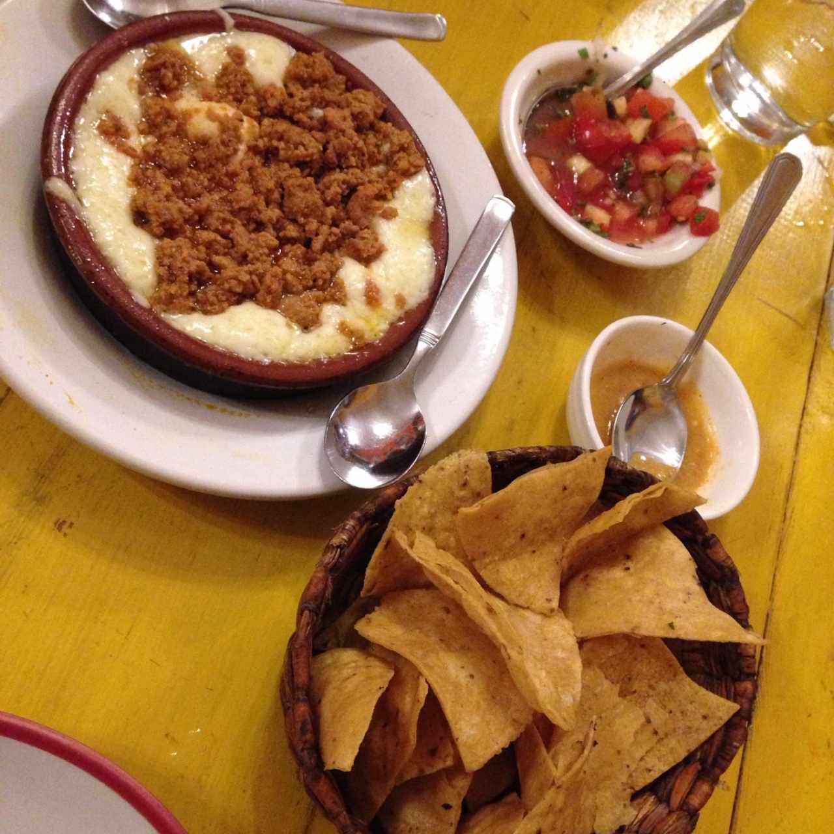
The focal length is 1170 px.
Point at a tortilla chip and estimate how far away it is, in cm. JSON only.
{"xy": [647, 595], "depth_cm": 41.3}
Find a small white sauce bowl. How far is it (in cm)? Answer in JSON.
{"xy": [565, 74], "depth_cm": 56.7}
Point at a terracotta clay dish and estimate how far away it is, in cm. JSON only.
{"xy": [139, 309], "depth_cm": 42.2}
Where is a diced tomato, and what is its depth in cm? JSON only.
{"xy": [601, 139], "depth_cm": 55.2}
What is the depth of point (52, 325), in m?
0.421
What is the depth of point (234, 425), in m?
0.438
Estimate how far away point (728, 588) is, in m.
0.422
